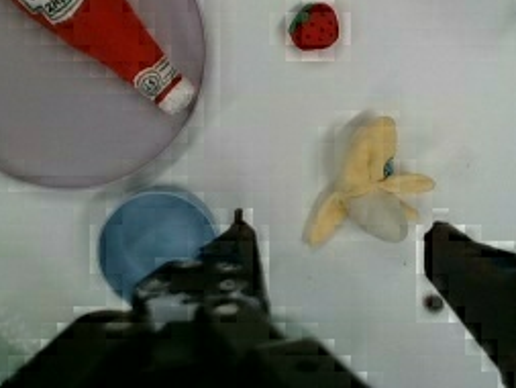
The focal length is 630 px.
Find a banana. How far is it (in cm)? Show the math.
Position in the image: (370, 182)
Edge pixels: (337, 174), (418, 217)
Span in pixels = sqrt((418 - 337)^2 + (217 - 174)^2) = 92 px
Real span ≈ 8.3 cm
Distance from the camera = focal length * real span / span in pixels = 630 * 8.3 / 92 = 56.8 cm
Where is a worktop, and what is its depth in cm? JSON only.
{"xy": [494, 82], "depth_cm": 57.8}
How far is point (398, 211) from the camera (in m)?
0.56
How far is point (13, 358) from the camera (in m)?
0.56
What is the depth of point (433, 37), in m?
0.58
